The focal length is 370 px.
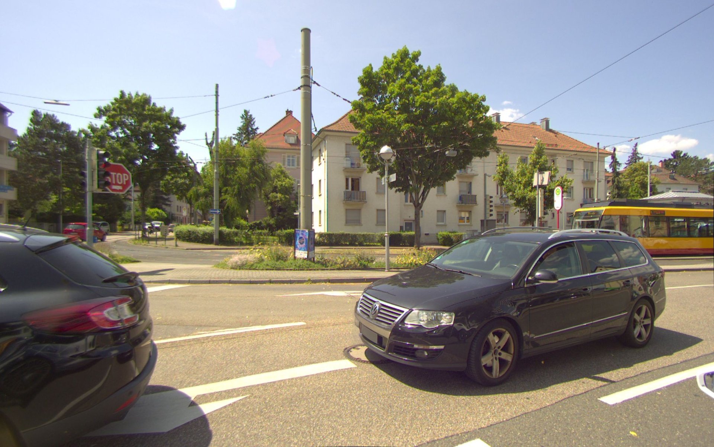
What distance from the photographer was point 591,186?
43198mm

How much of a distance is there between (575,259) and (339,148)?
100ft

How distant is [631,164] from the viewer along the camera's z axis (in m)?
69.0

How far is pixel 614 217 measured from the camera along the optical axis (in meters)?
21.5

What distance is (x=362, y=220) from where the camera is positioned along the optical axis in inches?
1353

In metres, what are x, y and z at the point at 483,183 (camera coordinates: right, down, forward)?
(13.00, -4.34, 38.47)

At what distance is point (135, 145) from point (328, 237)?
2305 cm

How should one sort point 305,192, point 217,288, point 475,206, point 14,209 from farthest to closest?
point 14,209
point 475,206
point 305,192
point 217,288

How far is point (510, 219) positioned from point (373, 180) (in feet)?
53.1

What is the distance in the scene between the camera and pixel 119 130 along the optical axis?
35.8 meters

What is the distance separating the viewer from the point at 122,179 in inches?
449

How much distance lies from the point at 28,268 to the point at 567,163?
48393 millimetres

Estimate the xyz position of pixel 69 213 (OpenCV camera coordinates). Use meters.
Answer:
(-38.23, -1.62, 48.27)

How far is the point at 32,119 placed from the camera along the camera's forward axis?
1726 inches

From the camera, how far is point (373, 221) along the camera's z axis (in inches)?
1368

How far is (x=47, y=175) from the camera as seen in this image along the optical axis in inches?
1657

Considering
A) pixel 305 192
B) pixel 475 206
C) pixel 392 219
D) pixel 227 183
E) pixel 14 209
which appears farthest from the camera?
pixel 14 209

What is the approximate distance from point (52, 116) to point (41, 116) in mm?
1279

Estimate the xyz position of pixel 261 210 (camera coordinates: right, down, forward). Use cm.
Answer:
(-1297, -198, 4828)

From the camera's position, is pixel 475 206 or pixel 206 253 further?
pixel 475 206

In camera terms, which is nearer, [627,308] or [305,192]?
[627,308]

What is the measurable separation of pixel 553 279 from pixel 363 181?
31.0m

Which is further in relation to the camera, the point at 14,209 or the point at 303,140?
the point at 14,209
